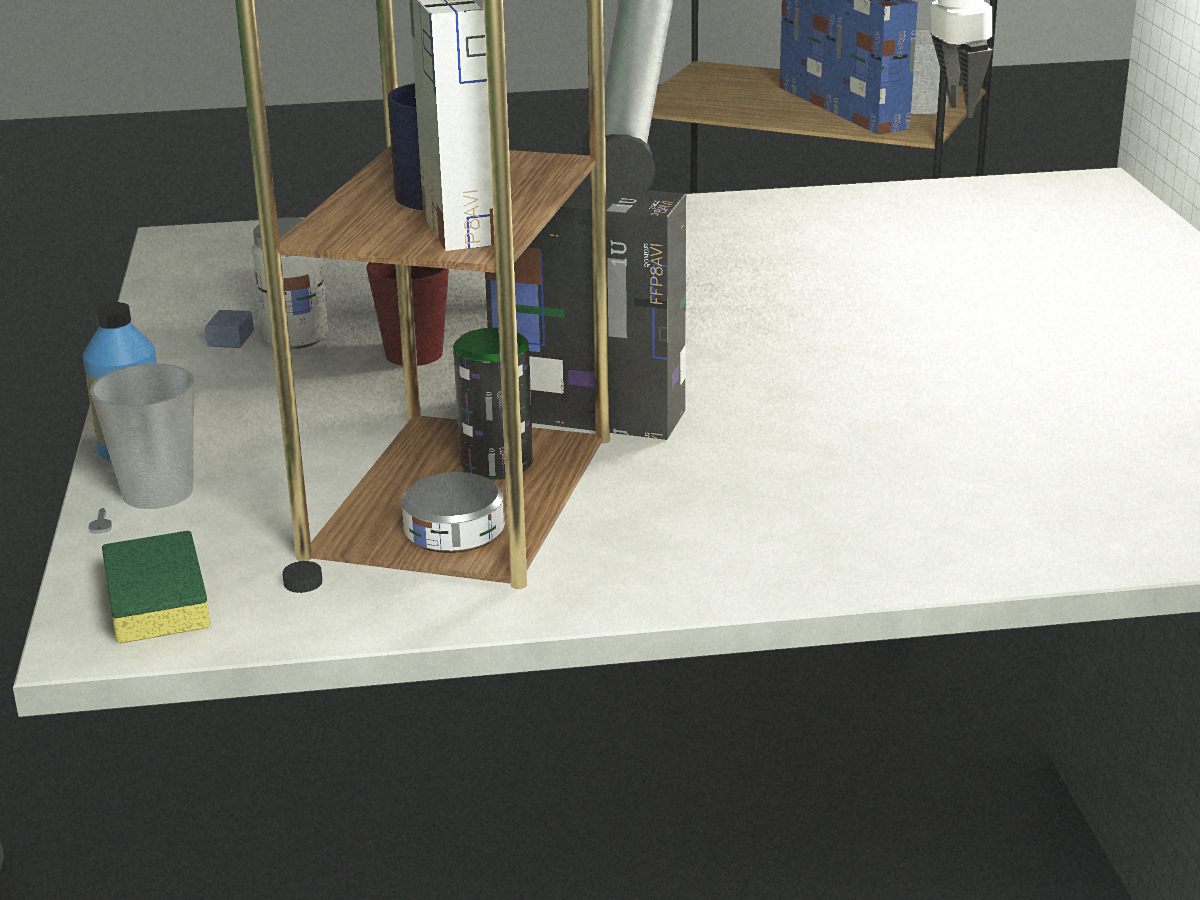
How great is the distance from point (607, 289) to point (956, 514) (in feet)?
1.196

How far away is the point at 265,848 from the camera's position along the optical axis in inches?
104.13

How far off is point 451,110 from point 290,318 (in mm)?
597

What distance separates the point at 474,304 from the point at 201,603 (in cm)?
67.1

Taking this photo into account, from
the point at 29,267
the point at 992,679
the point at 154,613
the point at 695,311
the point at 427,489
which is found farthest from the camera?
the point at 29,267

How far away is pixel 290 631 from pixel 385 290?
49.6cm

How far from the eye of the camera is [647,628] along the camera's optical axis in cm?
140.7

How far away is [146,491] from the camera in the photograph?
1.580m

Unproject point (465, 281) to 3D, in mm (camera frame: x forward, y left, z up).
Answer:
(2053, 152, 190)

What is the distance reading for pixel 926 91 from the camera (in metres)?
2.834

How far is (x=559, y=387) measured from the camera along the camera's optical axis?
5.582 feet

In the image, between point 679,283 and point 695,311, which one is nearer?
point 679,283

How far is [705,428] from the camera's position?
67.42 inches

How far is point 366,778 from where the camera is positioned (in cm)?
278.8

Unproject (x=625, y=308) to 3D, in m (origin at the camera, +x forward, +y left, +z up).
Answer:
(1.644, -0.023, 0.128)

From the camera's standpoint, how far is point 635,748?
111.95 inches

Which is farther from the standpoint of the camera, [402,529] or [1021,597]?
[402,529]

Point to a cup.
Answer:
(424,309)

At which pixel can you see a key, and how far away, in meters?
[100,523], 1.563 meters
